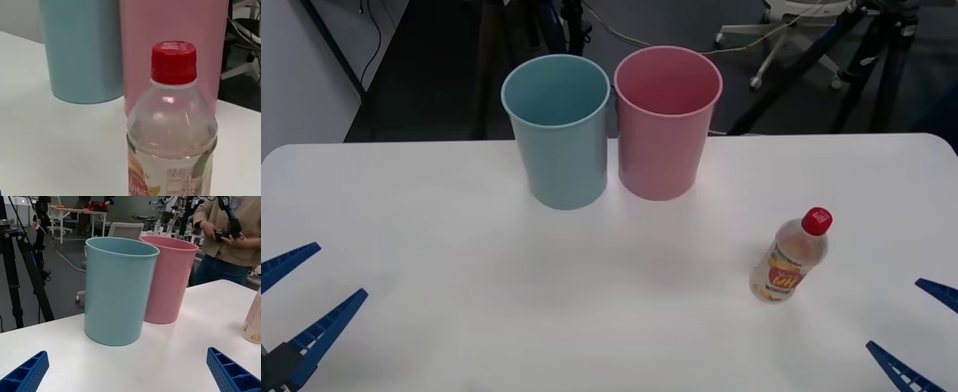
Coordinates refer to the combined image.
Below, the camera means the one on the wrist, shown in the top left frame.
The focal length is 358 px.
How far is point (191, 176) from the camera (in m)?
0.25
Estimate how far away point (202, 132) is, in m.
0.24
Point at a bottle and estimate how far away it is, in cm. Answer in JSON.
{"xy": [171, 172], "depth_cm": 24.8}
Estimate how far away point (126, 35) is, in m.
0.51
